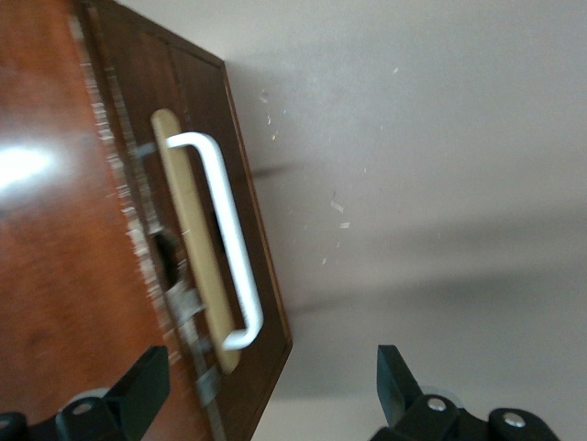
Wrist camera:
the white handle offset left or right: 3.2 centimetres to the left.
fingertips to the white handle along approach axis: 9.5 centimetres.
